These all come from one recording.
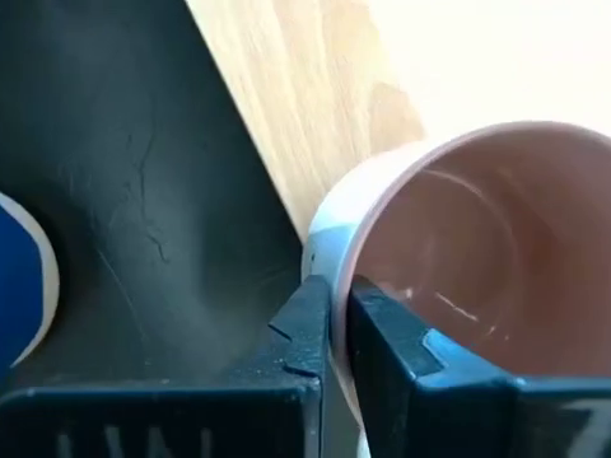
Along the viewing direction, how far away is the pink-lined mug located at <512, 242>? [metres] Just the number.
0.158
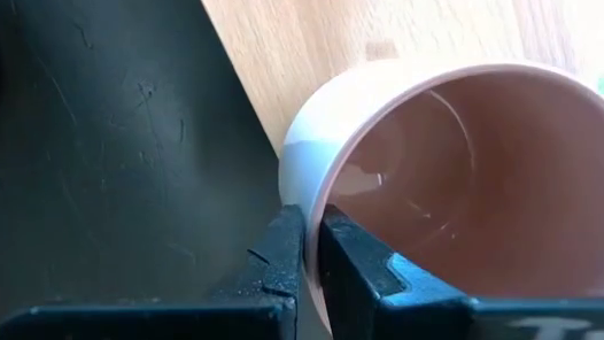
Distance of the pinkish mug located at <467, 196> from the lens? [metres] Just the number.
0.170
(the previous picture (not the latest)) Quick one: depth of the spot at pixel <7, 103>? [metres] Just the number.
0.210
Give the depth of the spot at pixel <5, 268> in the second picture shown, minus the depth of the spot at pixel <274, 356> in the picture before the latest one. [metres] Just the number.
0.153
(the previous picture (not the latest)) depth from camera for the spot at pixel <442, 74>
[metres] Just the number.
0.185
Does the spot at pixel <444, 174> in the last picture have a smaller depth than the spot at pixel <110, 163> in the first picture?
Yes.
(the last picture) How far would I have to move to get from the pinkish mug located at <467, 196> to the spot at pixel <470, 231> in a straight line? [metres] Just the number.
0.016
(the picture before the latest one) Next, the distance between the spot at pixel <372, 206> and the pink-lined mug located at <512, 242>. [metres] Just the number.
0.092
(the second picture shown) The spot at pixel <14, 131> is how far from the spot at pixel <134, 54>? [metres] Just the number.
0.082
